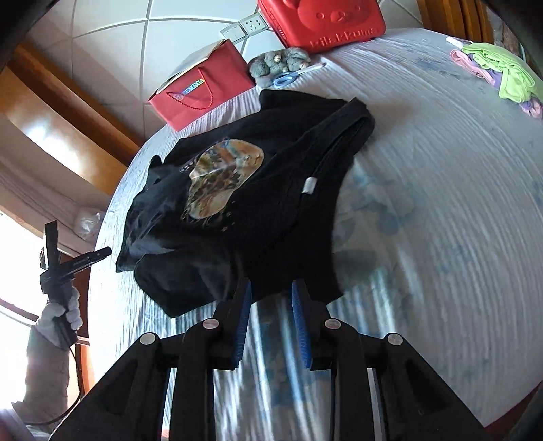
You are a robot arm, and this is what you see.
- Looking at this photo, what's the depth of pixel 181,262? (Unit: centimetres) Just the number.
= 22.6
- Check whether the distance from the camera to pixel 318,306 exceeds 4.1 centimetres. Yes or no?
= yes
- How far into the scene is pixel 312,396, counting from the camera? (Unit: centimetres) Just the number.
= 14.5
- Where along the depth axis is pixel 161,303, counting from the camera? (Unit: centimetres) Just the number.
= 24.0
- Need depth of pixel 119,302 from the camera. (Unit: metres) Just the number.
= 0.343
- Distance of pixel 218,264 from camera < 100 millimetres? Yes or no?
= no
